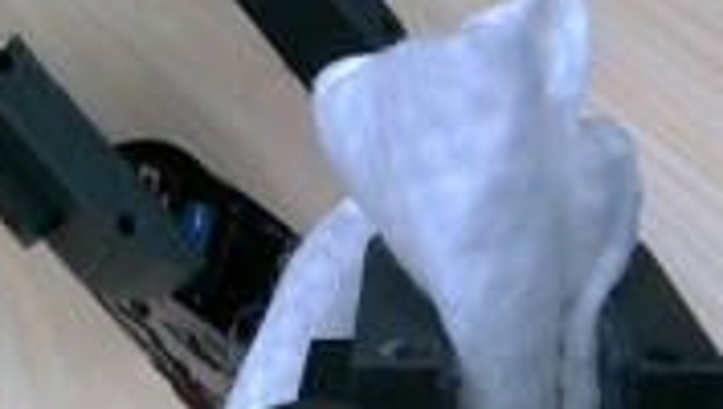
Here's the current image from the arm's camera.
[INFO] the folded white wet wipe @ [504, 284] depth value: 8.1cm
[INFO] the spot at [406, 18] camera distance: 28.0cm
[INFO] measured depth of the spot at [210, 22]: 29.4cm
